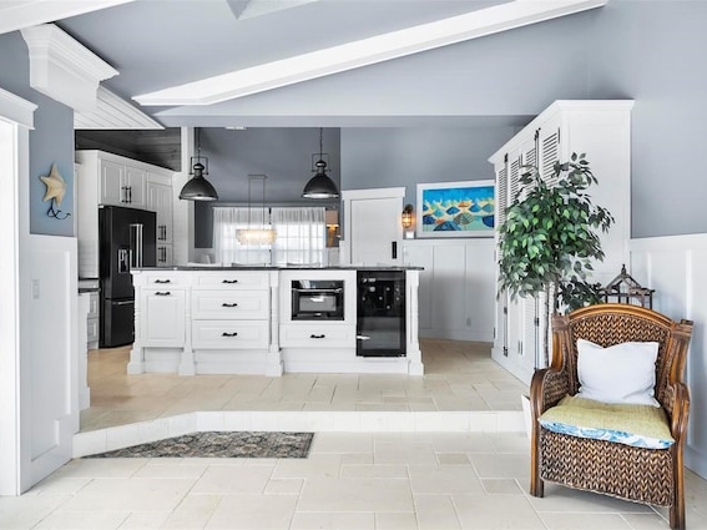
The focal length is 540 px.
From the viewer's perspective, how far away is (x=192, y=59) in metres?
3.59

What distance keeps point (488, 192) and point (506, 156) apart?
176 centimetres

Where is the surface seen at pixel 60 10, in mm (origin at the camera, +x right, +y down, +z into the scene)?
(-1332, -1156, 2475)

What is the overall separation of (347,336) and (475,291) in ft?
8.24

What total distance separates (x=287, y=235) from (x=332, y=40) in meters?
7.45

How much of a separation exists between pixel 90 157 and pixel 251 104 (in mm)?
3017

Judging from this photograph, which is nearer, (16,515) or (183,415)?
(16,515)

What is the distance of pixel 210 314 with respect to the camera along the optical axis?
191 inches

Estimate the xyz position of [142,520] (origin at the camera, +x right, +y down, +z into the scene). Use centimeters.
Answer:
(-94, 114, 242)

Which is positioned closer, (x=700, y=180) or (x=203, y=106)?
(x=700, y=180)

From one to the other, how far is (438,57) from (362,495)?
10.4 feet

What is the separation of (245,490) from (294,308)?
90.8 inches

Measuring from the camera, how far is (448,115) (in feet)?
13.7

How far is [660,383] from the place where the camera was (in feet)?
8.69

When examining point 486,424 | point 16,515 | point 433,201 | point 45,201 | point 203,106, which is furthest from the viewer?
point 433,201

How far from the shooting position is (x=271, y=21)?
10.7 ft

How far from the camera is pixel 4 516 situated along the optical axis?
247cm

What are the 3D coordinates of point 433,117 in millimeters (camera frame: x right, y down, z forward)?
(630, -1160, 4240)

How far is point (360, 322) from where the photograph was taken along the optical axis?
4863 mm

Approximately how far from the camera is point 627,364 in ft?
8.66

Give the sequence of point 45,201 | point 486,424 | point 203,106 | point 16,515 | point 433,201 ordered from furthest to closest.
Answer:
point 433,201, point 203,106, point 486,424, point 45,201, point 16,515

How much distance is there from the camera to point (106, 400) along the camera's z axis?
3964 mm

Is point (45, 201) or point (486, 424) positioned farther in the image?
point (486, 424)
